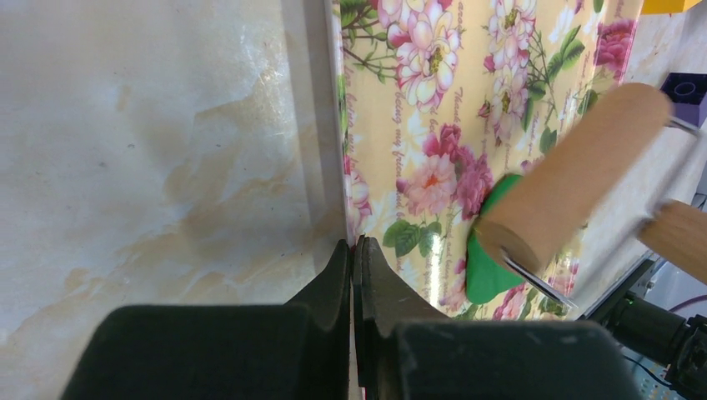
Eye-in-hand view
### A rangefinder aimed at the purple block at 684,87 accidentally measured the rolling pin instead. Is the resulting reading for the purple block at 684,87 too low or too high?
too low

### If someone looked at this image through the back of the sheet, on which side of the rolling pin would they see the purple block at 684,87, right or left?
left

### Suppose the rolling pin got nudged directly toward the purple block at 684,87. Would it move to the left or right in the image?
right

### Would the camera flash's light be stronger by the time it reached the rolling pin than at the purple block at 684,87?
yes

